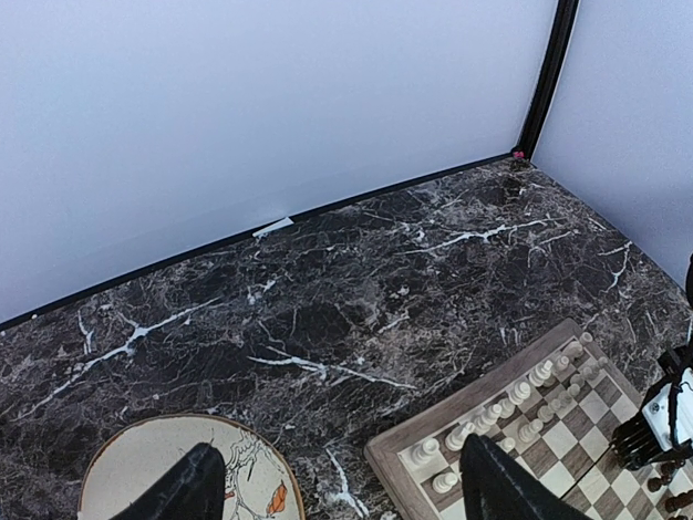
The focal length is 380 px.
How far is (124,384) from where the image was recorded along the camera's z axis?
331 mm

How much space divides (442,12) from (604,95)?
1.244 ft

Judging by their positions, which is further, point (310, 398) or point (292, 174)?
point (292, 174)

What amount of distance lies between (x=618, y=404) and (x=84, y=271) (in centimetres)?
65.8

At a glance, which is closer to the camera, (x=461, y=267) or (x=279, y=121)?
(x=279, y=121)

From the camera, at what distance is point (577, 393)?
327mm

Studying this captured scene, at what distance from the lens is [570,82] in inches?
24.44

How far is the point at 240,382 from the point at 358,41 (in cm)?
42.0

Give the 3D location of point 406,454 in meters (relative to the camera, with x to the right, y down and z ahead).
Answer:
(0.051, 0.163, 0.288)

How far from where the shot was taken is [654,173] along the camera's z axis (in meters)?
0.53

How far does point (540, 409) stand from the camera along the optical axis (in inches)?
12.21

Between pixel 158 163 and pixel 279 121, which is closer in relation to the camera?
pixel 158 163

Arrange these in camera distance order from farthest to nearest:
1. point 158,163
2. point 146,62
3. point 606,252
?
point 606,252 > point 158,163 > point 146,62

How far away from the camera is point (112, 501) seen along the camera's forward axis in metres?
0.23

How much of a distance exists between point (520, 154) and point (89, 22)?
796 mm

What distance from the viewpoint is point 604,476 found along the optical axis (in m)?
0.26

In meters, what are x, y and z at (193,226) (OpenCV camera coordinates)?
(-0.203, -0.045, 0.475)

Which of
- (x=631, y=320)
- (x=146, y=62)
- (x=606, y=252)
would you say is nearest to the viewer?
(x=146, y=62)

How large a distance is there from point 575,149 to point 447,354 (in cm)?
57.2

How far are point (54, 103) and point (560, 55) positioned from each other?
82.8 cm

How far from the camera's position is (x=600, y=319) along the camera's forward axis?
43.0 centimetres

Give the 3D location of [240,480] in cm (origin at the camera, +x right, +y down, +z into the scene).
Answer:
(-8.7, 18.5, 27.3)

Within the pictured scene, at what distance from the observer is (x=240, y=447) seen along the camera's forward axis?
28.8cm
